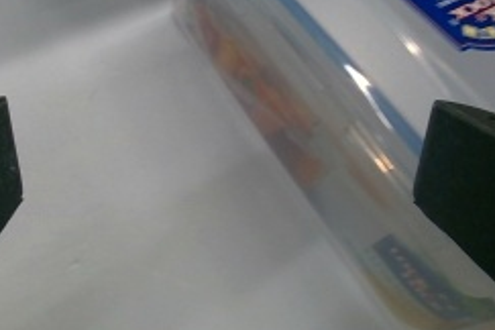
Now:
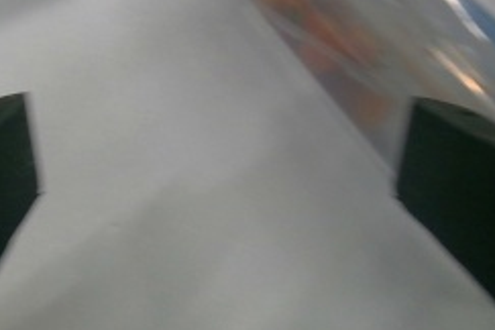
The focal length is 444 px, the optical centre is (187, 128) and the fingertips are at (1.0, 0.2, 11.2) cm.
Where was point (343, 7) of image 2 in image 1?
[285, 83]
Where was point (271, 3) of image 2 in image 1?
[229, 69]
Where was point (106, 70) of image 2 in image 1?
[78, 117]
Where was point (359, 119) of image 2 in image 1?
[299, 178]
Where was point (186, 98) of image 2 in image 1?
[148, 148]
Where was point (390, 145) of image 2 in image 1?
[325, 205]
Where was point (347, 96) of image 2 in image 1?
[289, 157]
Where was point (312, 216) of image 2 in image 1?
[255, 264]
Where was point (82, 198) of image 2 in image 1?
[48, 234]
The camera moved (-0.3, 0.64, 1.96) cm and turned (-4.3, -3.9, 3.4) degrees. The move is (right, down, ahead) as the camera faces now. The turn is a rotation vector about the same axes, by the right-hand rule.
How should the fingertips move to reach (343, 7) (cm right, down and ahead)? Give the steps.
Same point in image 1: (285, 83)
Lens distortion: small
Corrected for the turn = (285, 83) rotated by (4.3, 3.9, -3.4) degrees = (315, 41)
Parallax in y = 41 - 7 = 34 px
Pixels from centre = 41 - 128 = -87 px
Depth = (focal length · move down - pixels from centre · move ahead) / parallax = (444 · 0.64 - (-87) · 1.96) / 34 = (284.16 - (-170.52)) / 34 = 454.68 / 34 = 13.4 cm
Right of the camera = (x - centre x) · depth / focal length = (343 - 187) · 13.4 / 444 = 4.7 cm
Down from the camera = (y - centre y) · depth / focal length = (7 - 128) · 13.4 / 444 = -3.7 cm
From the fingertips = (right, down, depth) - fingertips = (4.7, -3.7, 13.4) - (1.0, 0.2, 11.2) = (3.7, -3.9, 2.2) cm
If I closed now, would that point be between the fingertips? no
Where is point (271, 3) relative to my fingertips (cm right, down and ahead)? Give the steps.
Same point in image 1: (229, 69)
Lens distortion: small
Corrected for the turn = (229, 69) rotated by (4.3, 3.9, -3.4) degrees = (256, 31)
Parallax in y = 31 - 3 = 28 px
Pixels from centre = 31 - 128 = -97 px
Depth = (focal length · move down - pixels from centre · move ahead) / parallax = (444 · 0.64 - (-97) · 1.96) / 28 = (284.16 - (-190.12)) / 28 = 474.28 / 28 = 16.9 cm
Right of the camera = (x - centre x) · depth / focal length = (271 - 187) · 16.9 / 444 = 3.2 cm
Down from the camera = (y - centre y) · depth / focal length = (3 - 128) · 16.9 / 444 = -4.8 cm
From the fingertips = (right, down, depth) - fingertips = (3.2, -4.8, 16.9) - (1.0, 0.2, 11.2) = (2.2, -5.0, 5.7) cm
If I closed now, would that point be between the fingertips? no
